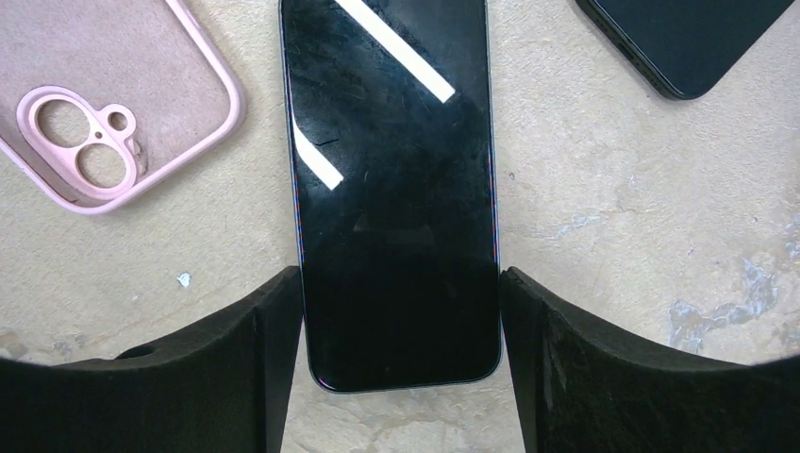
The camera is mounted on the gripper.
[request] The case at (179,104) — left of the gripper or not?
[reply] Yes.
[request] Checking: how far is the case at (179,104) from my camera right now in centimetres? Just the number.
[reply] 14.5
